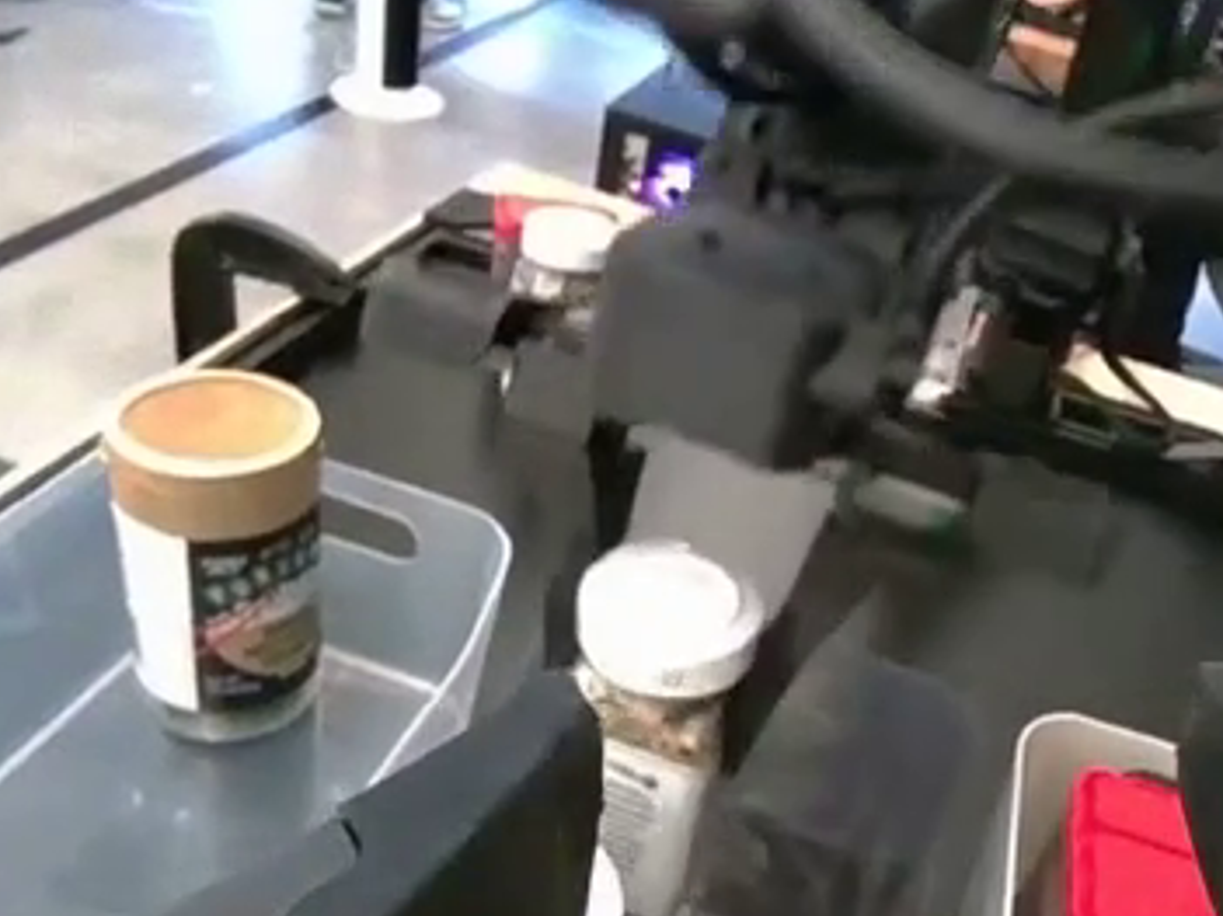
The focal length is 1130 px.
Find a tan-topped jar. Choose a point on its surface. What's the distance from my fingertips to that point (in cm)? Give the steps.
Where the fingertips would meet: at (887, 736), depth ~ 11.0 cm
Tan-topped jar: at (217, 548), depth ~ 33.8 cm
Forward = object depth - fingertip depth = 33.8 - 11.0 = 22.8 cm
Right of the fingertips ~ -18.0 cm
Down from the fingertips ~ -1.6 cm
Total distance = sqrt(forward**2 + right**2 + down**2) = sqrt(22.8**2 + (-18.0)**2 + (-1.6)**2) = 29.1 cm
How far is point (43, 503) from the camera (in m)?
0.381
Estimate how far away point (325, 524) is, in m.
0.410
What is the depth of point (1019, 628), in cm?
56.0
